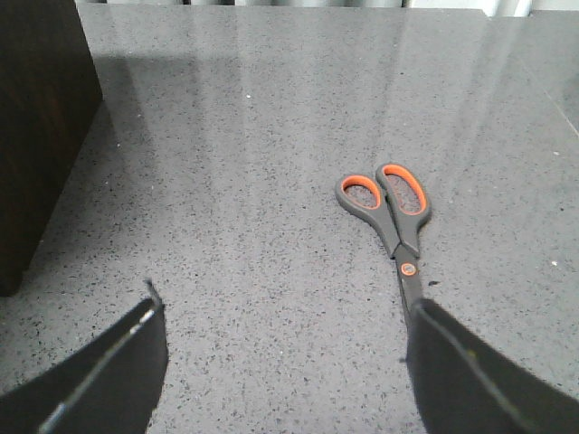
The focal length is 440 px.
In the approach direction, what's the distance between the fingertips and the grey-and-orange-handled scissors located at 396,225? 23.1 centimeters.
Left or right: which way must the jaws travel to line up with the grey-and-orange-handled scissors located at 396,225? Right.
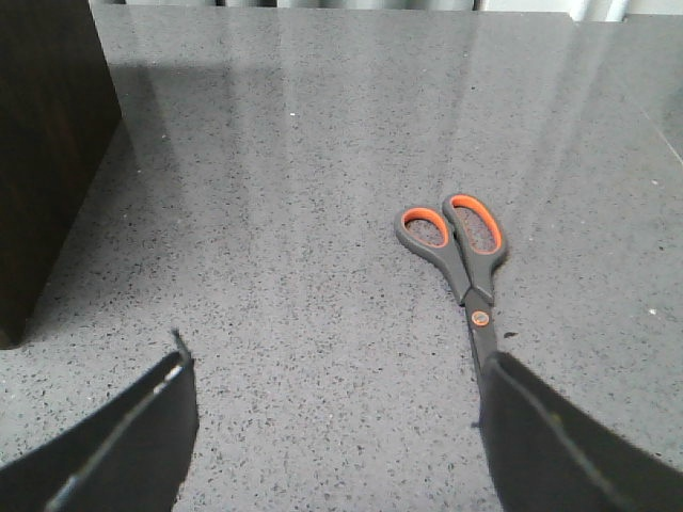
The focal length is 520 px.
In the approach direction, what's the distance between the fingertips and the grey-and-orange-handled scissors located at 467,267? 23.0 centimeters.
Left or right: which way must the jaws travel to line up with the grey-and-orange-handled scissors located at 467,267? Right.
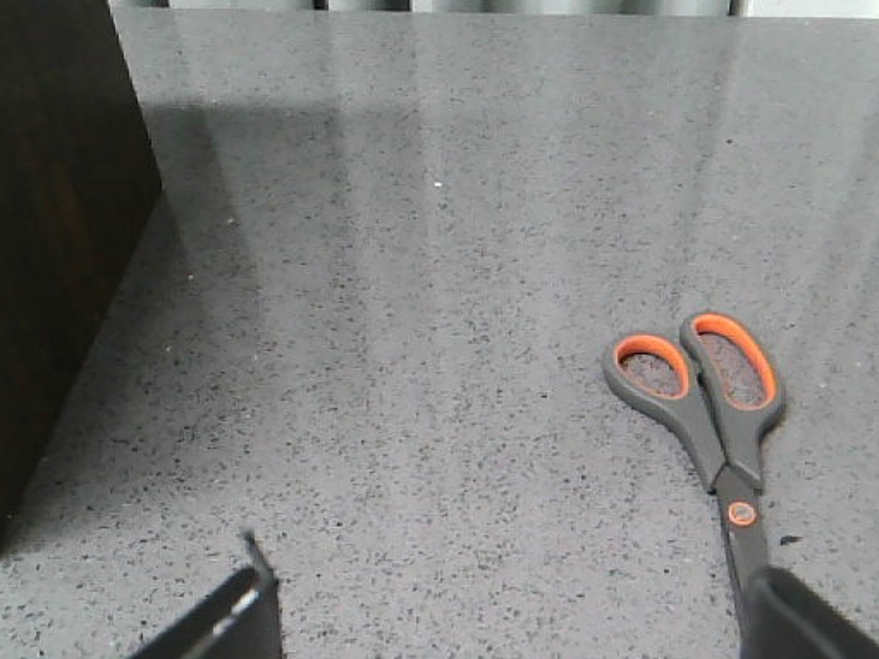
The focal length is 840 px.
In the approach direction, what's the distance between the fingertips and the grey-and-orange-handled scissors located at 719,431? 23.0 centimeters.
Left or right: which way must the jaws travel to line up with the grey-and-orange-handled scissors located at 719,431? Right.
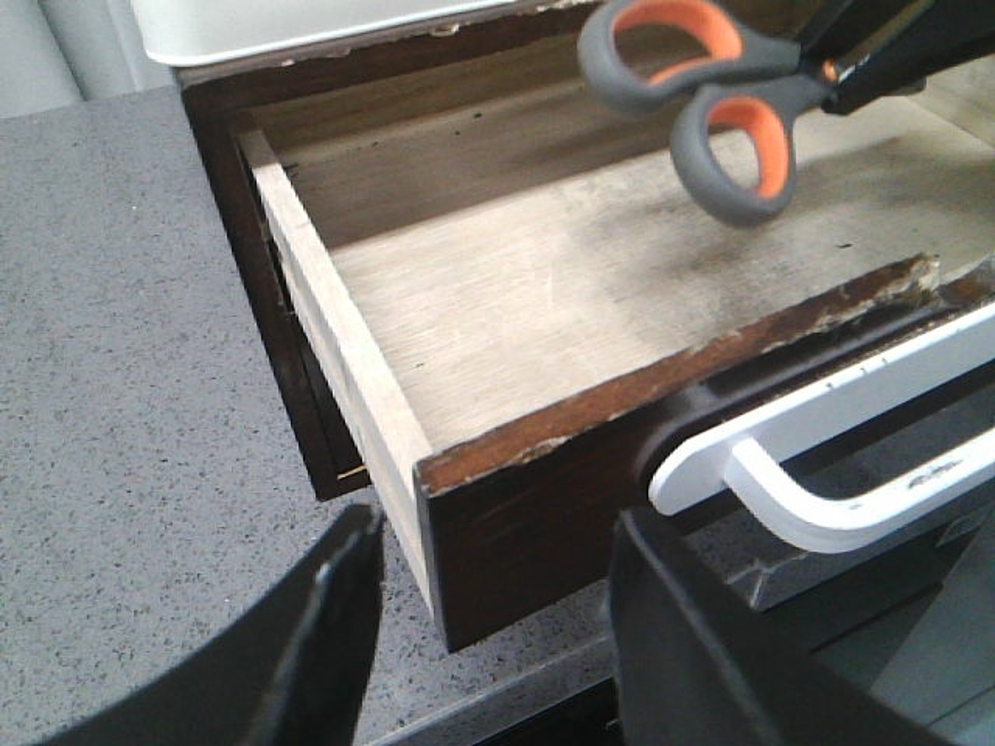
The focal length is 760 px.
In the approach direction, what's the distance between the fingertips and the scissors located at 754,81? 16.0 centimeters.
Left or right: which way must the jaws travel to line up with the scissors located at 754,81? Right.
